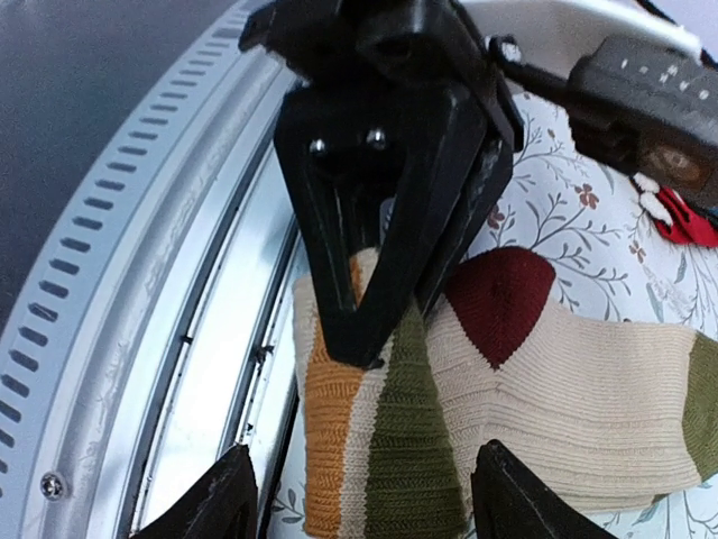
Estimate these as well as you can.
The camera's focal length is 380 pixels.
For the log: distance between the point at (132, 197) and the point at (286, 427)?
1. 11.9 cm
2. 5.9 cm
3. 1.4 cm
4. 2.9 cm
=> 1
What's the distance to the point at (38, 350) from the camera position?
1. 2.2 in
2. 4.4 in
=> 2
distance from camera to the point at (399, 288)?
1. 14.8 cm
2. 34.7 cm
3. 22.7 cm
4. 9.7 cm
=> 4
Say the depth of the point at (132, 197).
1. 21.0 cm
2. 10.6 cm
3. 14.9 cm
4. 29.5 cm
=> 3
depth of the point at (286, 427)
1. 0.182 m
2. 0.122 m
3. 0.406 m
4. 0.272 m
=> 2
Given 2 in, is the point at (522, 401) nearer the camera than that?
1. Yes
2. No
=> 2
